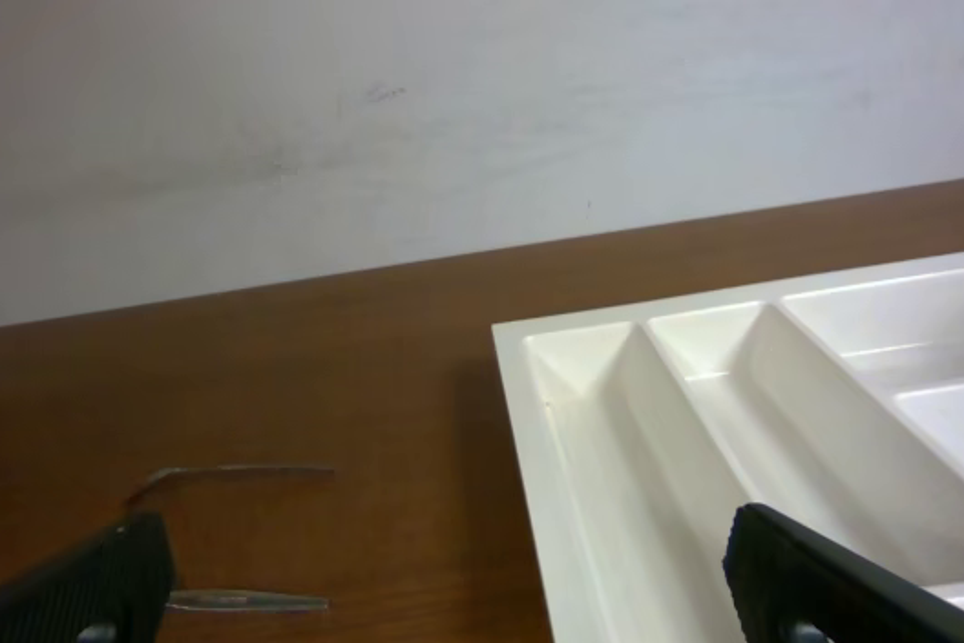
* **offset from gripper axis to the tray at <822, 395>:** right: 19.7 cm / down: 9.7 cm
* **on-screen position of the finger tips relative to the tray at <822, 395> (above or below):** below
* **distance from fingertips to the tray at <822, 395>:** 29.5 cm
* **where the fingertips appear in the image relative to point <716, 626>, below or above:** above
